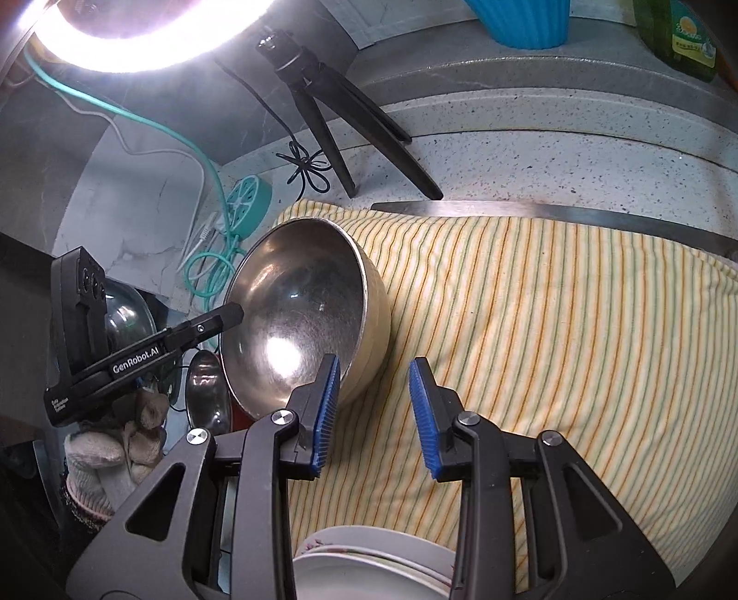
Give me the range from the camera to the large steel bowl at (300, 319). Use a full sentence. -> In this image, the depth of the large steel bowl at (300, 319) is roughly 21.4 cm.
i need the depth for the spot at (468, 116)
Use a full sentence. -> From where the picture was taken, the spot at (468, 116) is about 24.2 cm away.
Depth of the yellow striped cloth at (554, 333) from the viewer? Use a full sentence. -> In camera coordinates, the yellow striped cloth at (554, 333) has a depth of 15.2 cm.
How long would a straight line from the small steel bowl at (208, 393) to the large steel bowl at (300, 319) be? Use a full sentence. -> Between the small steel bowl at (208, 393) and the large steel bowl at (300, 319), the distance is 15.7 cm.
What is the distance between the spot at (468, 116) and the yellow striped cloth at (554, 333), measured point to point? Use a full sentence. -> The spot at (468, 116) and the yellow striped cloth at (554, 333) sit about 22.8 cm from each other.
I need the actual distance from the spot at (308, 92) to the spot at (507, 309), not the on-screen one. Use a full sentence. -> Going straight from the spot at (308, 92) to the spot at (507, 309) covers 21.5 cm.
I need the actual distance from the spot at (597, 163) to the spot at (501, 427), not the on-screen one. Use a full sentence. -> The straight-line distance between the spot at (597, 163) and the spot at (501, 427) is 24.6 cm.
